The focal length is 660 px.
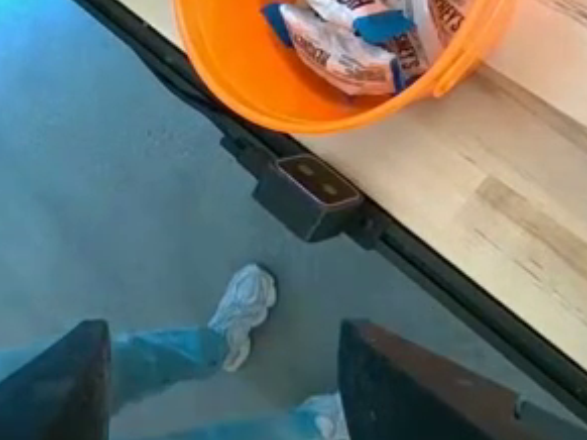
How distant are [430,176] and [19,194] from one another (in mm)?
1712

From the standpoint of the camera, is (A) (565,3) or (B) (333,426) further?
(B) (333,426)

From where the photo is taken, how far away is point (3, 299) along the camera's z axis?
1.949 m

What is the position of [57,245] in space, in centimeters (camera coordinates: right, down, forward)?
(-67.4, 7.2, 179.3)

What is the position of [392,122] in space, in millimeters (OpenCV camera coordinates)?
(54, -56, 394)

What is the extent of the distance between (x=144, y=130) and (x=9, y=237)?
649 mm

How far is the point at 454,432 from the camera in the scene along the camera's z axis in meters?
0.075

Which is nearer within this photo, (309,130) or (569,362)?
(309,130)

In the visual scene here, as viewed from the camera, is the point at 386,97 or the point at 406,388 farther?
the point at 386,97

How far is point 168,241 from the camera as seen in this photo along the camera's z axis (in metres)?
1.587

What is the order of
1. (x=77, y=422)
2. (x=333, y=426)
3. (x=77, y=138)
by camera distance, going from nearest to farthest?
(x=77, y=422) → (x=333, y=426) → (x=77, y=138)

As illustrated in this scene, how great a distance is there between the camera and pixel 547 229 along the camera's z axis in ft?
1.190

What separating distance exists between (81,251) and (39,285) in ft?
0.742

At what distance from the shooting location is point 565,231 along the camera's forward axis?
35.9cm

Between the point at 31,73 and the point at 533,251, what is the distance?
1700 mm

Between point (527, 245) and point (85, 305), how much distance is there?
5.160 ft

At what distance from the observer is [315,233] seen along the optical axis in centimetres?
37.0

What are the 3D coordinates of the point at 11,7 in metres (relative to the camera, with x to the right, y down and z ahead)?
(-0.808, -0.615, 1.781)

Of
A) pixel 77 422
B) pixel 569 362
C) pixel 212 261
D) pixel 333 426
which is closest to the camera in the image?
pixel 77 422

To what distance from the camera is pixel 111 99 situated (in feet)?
5.335

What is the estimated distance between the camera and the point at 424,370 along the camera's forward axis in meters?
0.088

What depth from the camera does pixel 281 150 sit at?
42.3 centimetres

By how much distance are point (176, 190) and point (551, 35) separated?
4.181 feet
